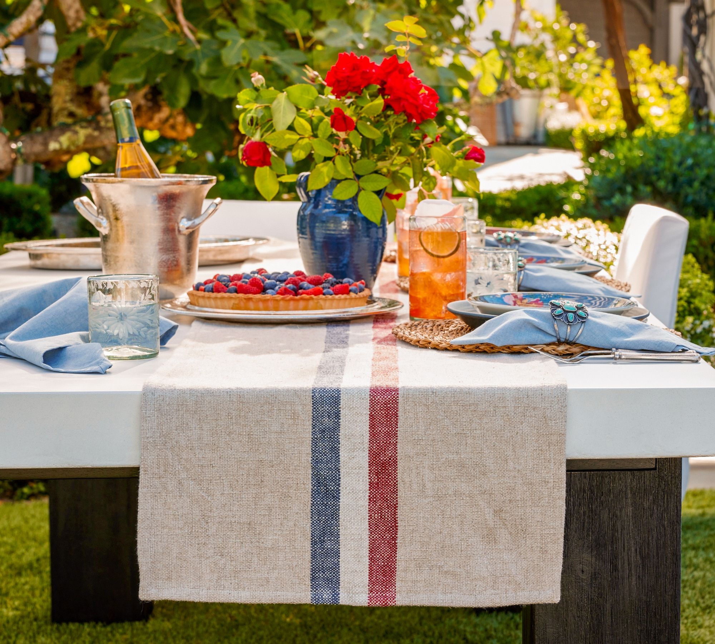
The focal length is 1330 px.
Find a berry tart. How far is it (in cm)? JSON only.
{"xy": [278, 291], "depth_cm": 192.3}
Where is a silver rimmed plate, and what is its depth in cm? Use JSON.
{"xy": [93, 252], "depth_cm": 240.2}
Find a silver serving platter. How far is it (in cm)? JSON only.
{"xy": [281, 315], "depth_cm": 185.9}
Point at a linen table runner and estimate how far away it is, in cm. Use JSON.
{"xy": [349, 470], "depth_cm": 147.2}
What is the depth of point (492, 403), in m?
1.47
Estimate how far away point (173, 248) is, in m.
2.03
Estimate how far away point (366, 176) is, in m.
2.05
